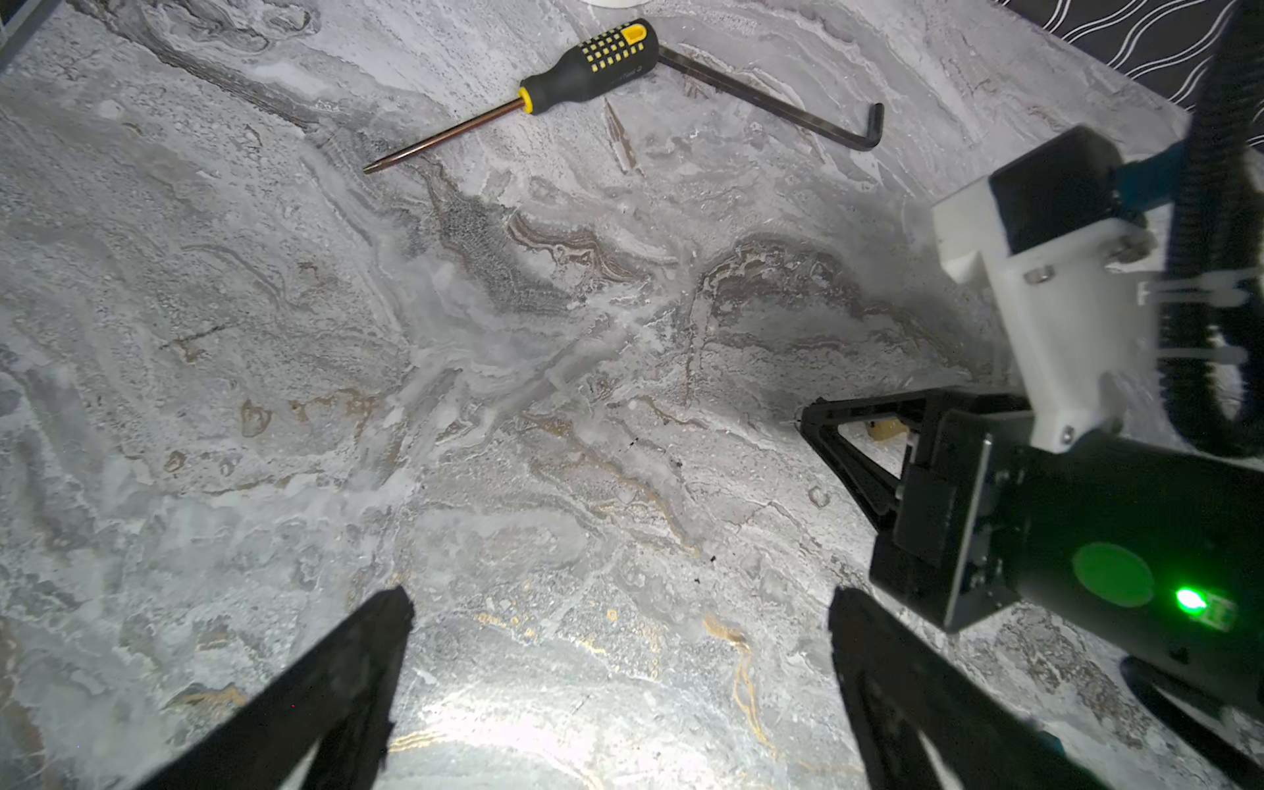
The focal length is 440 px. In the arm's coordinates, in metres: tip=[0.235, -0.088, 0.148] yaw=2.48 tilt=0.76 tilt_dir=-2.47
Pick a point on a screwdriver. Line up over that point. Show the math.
Screwdriver: at (616, 56)
Spot straight below the gripper: (555, 553)
Offset right in the picture ≈ 0.024 m
Offset up in the picture ≈ 0.264 m
Picture right, in the arm's axes = (cos(yaw), sin(yaw)) = (cos(2.48), sin(2.48)) = (-0.789, 0.614)
Picture up, in the arm's axes = (-sin(yaw), cos(yaw)) = (-0.614, -0.789)
Move = offset right * picture right + offset up * picture up = 0.024 * (-0.789, 0.614) + 0.264 * (-0.614, -0.789) = (-0.181, -0.194) m
New position = tip + move = (0.235, -0.088) + (-0.181, -0.194) = (0.054, -0.282) m
Length of the move = sqrt((-0.181)^2 + (-0.194)^2) = 0.265 m
Lined up to begin with (within 0.02 m)? 0.265 >= 0.02, so no
